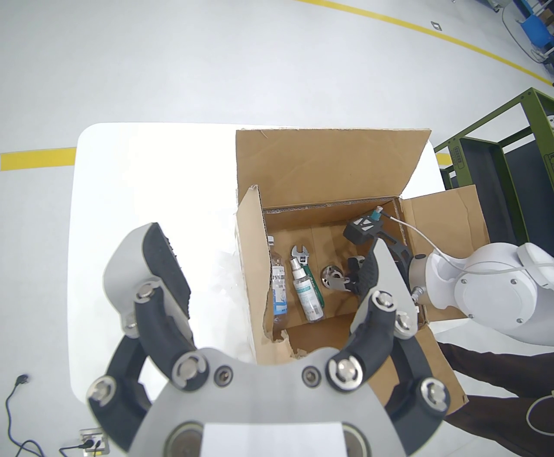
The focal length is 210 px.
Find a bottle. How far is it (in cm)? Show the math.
Location: (312, 308)
Edges: (292, 258), (317, 320)
Size in pixels = √((317 - 292)² + (320 - 258)²) = 67 px
Real size ≈ 14.2 cm
Distance = focal length × real size / size in pixels = 210 × 14.2 / 67 = 44.5 cm
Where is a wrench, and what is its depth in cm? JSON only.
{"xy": [303, 256], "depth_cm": 48.3}
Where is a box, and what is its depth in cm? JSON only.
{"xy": [303, 183], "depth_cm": 31.0}
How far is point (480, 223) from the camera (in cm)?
31.6
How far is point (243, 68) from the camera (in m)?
1.325
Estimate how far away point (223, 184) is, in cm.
48.7
